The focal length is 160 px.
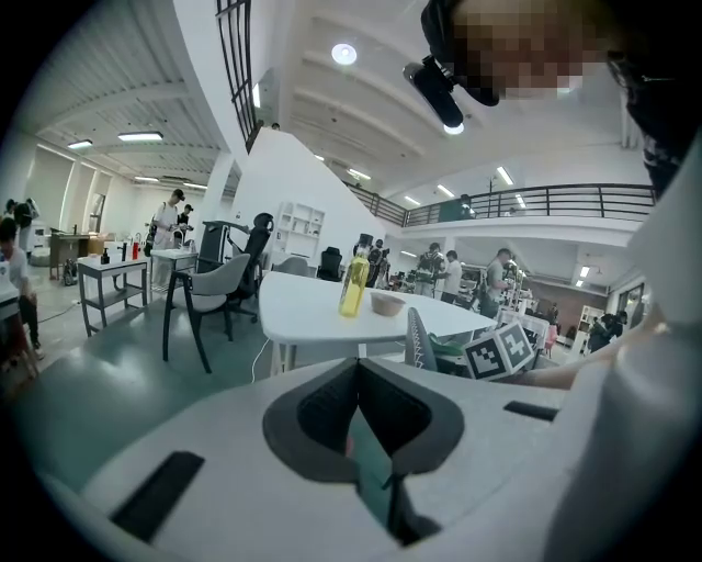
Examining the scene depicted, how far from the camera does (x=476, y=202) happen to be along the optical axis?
3.658m

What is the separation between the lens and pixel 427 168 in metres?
5.328

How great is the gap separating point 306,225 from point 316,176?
1.214m

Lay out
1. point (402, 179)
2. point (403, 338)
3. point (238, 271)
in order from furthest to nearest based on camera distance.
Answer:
1. point (402, 179)
2. point (238, 271)
3. point (403, 338)

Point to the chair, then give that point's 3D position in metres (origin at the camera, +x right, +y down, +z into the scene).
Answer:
(216,289), at (-0.777, 0.065, 0.779)

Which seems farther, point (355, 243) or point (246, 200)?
point (355, 243)

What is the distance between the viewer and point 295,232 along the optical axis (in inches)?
131.72

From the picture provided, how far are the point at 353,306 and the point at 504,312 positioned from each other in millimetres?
2272

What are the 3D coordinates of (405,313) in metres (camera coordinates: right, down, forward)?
(0.180, 0.125, 0.560)

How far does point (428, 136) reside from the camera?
435.9 cm

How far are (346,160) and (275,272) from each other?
315.55 inches

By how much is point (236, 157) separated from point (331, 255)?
110.29 inches

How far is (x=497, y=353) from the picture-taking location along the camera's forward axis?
0.550ft

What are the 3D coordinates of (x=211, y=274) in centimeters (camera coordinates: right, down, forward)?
(-76.3, -1.5, 72.5)

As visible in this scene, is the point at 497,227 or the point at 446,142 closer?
the point at 497,227

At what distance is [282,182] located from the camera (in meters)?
3.139

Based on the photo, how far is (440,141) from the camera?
14.266 ft

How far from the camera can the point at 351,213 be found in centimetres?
400.8
